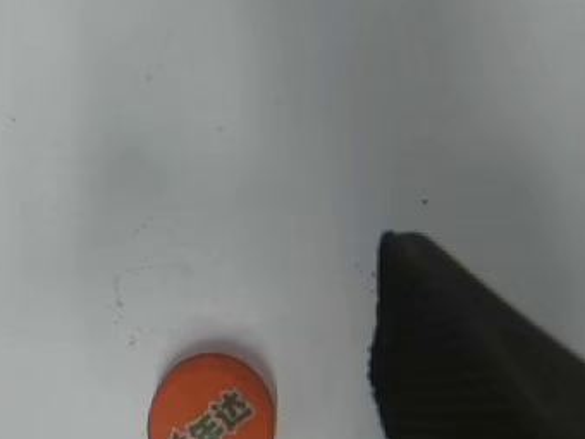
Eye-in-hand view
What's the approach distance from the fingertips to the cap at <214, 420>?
About 0.033 meters
